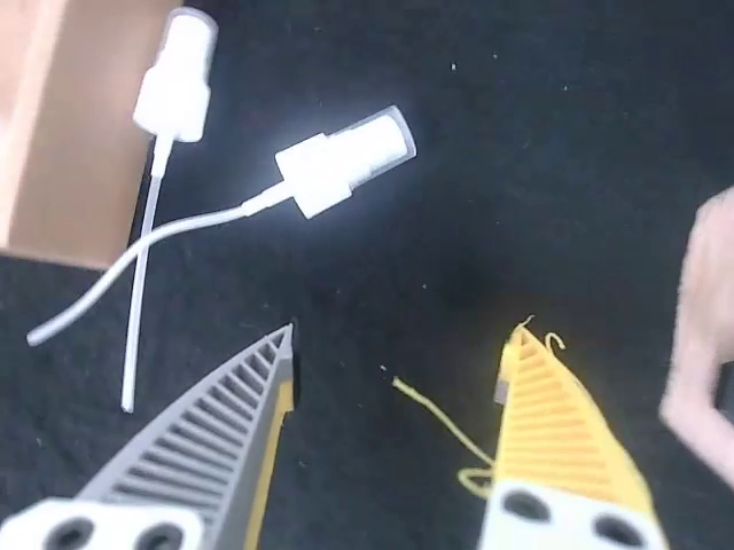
Of the surface at 670,264 and the surface at 258,141, the one in front from the camera's view is the surface at 670,264.
The camera sees the surface at 155,439 at a depth of 0.091 m.
Looking through the camera, the surface at 559,251 is about 0.168 m away.
From where the picture was taken, the surface at 556,39 is about 0.180 m away.
The camera depth at the surface at 169,279 is 0.202 m.
Seen from the camera, the surface at 501,71 lies at a depth of 0.183 m.
